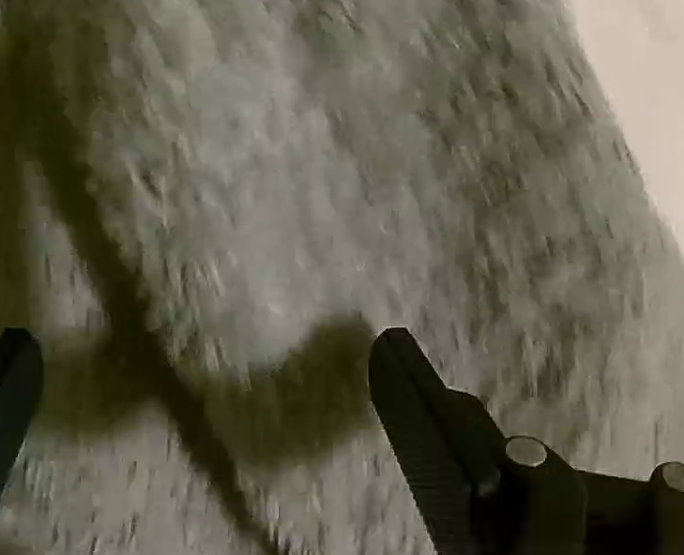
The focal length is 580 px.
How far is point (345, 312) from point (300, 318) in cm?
1.1

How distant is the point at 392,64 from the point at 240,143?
41mm

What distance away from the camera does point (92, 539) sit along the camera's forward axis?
5.53 inches

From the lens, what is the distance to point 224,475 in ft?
0.48

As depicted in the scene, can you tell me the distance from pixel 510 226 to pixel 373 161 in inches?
1.46

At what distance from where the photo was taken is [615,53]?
21.4 cm

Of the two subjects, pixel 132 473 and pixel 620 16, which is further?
pixel 620 16

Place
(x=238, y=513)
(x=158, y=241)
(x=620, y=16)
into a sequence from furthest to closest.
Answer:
1. (x=620, y=16)
2. (x=238, y=513)
3. (x=158, y=241)

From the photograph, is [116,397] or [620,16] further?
[620,16]

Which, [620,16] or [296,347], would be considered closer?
[296,347]

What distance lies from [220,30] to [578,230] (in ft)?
0.31

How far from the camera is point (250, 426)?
0.446 feet

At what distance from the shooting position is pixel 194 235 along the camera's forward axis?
0.378 feet

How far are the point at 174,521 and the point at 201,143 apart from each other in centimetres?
10.4

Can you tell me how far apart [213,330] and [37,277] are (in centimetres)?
4.8

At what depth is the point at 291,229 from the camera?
12.6cm

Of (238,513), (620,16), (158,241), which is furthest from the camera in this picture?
(620,16)

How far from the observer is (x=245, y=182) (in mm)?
117

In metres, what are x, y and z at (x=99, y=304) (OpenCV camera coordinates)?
(-0.058, 0.008, 0.130)

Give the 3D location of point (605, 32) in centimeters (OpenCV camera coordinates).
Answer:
(12.0, -9.6, 21.2)

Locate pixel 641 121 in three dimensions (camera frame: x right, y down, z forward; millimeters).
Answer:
(134, -59, 218)

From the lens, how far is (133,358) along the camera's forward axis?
0.14 m

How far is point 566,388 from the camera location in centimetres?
14.0
